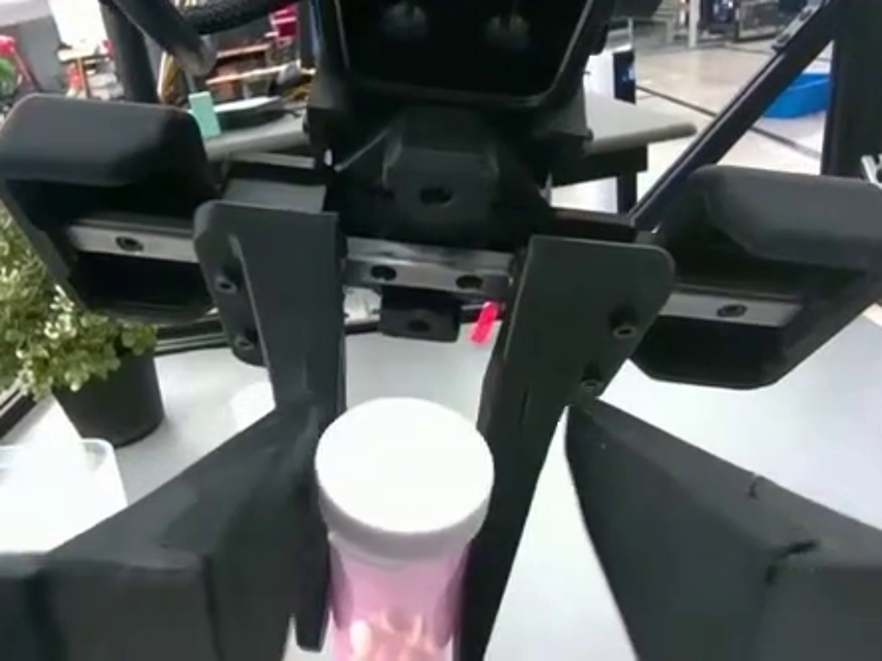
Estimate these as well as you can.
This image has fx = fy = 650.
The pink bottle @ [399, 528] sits 29 millimeters from the gripper's fingertips.
